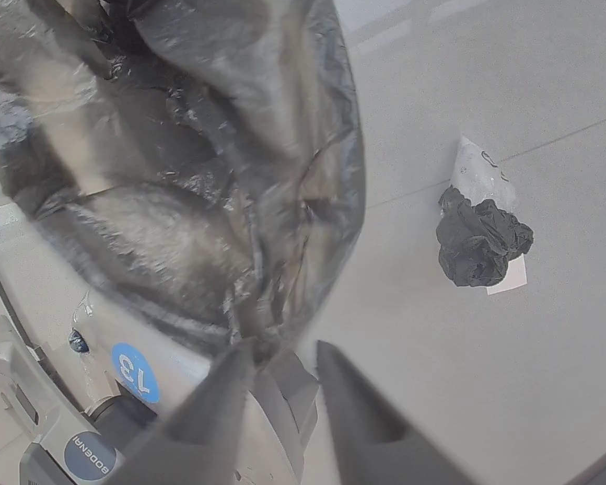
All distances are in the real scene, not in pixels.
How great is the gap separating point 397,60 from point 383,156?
0.426 ft

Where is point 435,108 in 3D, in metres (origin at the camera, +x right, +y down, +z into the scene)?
(0.174, -0.166, 0.304)

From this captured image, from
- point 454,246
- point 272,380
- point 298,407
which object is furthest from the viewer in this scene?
point 298,407

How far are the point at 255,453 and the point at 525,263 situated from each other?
0.463m

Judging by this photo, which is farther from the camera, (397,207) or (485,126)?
(397,207)

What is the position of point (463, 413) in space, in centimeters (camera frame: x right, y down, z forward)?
(33.1, 35.8, 47.4)

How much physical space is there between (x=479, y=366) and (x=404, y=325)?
167mm

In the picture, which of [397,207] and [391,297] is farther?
[391,297]

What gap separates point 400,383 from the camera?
49.5cm

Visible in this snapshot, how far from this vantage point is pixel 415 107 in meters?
0.313

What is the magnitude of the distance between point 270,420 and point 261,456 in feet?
0.233

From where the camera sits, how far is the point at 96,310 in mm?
341

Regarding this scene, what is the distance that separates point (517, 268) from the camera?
13.52 inches

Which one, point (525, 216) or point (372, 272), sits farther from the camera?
point (372, 272)

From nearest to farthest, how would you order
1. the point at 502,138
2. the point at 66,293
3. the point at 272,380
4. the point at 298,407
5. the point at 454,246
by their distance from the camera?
1. the point at 454,246
2. the point at 502,138
3. the point at 272,380
4. the point at 298,407
5. the point at 66,293

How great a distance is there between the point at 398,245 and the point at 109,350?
454 mm

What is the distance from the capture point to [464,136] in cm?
29.3

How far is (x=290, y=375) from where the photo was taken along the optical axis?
432mm

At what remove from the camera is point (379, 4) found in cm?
26.8

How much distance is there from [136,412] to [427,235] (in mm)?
586

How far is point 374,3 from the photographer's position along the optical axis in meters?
0.269

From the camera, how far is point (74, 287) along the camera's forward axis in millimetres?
830

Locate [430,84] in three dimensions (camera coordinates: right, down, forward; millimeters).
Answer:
(168, -195, 294)
